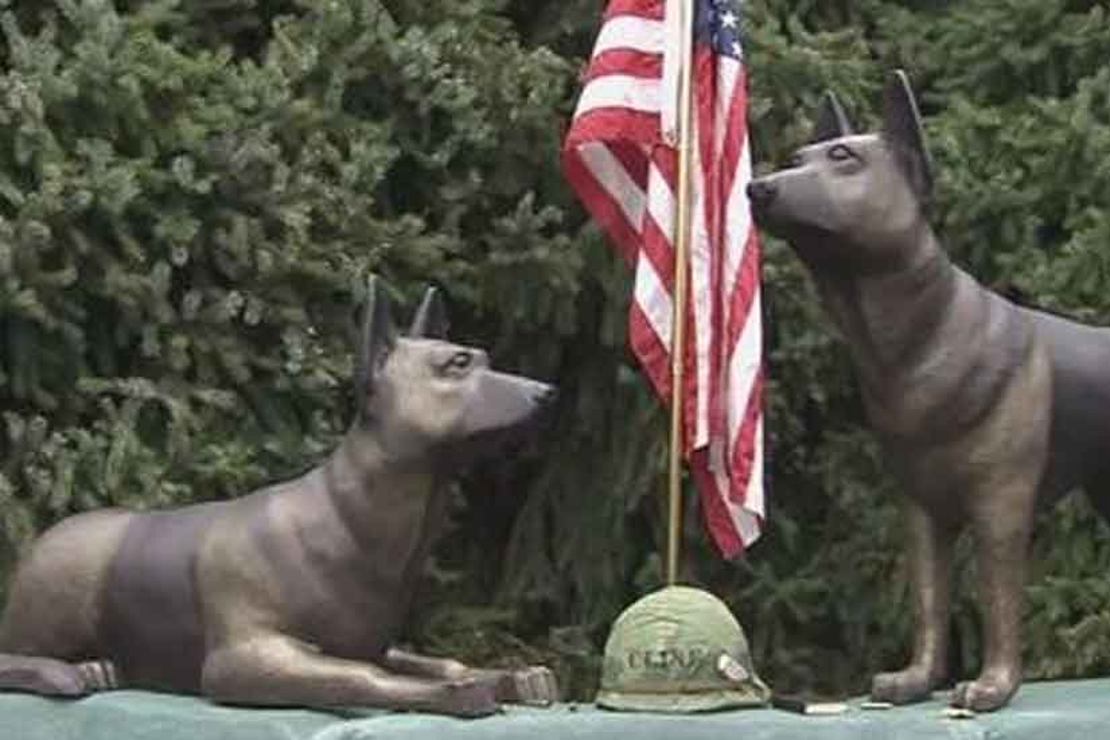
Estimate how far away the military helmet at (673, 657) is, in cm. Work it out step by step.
Opposite edges: (596, 695), (771, 694)
Real span ≈ 33.8 cm
Apparent span = √((771 − 596)² + (695 − 694)²) = 175 px
Focal length ≈ 2500 px
Depth = focal length × real span / apparent span = 2500 × 33.8 / 175 = 482.9 cm
